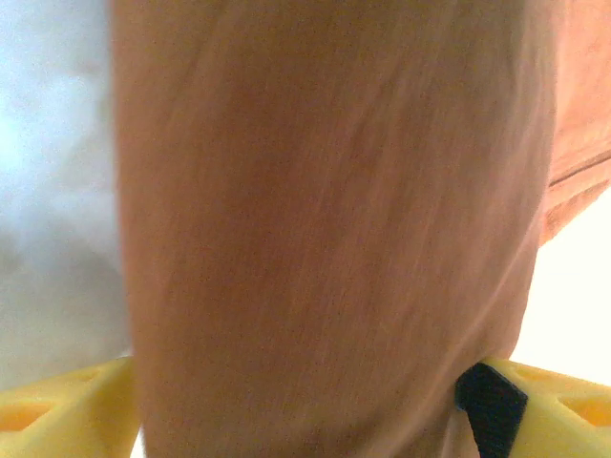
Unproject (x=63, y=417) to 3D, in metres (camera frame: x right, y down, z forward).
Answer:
(-0.044, 0.033, 0.067)

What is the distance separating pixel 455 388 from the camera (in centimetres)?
10.2

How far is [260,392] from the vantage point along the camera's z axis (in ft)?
0.275

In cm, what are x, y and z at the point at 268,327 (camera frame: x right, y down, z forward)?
(-0.8, 2.1, 8.3)

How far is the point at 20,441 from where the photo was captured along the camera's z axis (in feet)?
0.198

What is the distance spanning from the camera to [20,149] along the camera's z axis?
7.3 centimetres

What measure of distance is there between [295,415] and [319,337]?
1.9 centimetres

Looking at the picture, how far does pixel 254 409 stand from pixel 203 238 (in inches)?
1.57

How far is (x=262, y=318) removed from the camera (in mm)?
83

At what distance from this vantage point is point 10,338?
0.274 ft

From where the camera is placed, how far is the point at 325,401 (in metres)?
0.087

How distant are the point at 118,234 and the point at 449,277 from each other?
84 mm

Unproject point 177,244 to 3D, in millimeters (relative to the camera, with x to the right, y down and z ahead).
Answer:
(-28, 2, 81)

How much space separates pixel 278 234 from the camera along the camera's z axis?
3.24 inches

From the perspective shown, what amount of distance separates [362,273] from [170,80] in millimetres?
59

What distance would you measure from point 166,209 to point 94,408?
0.044 m

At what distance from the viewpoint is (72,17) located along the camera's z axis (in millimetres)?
72

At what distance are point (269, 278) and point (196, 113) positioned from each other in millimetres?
38
